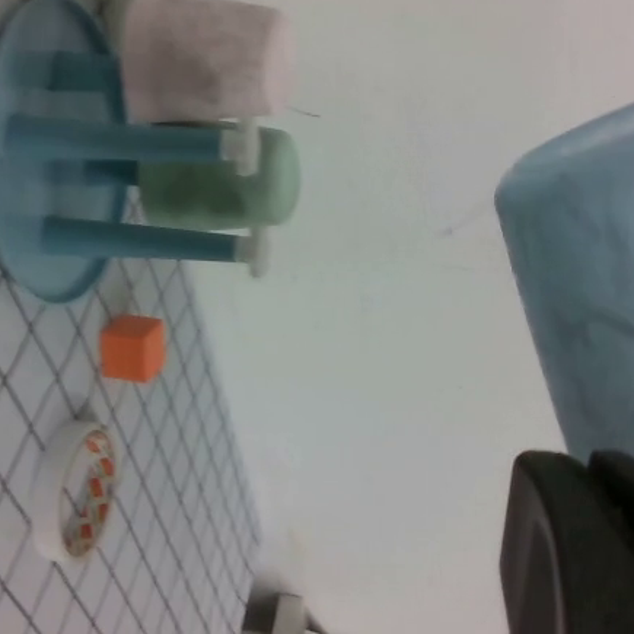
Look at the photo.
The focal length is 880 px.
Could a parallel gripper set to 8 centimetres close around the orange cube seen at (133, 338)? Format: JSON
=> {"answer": true}
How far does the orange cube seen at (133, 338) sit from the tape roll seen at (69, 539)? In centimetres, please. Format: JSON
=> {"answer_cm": 14.3}
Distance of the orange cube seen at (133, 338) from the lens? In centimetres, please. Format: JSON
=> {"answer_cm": 63.4}
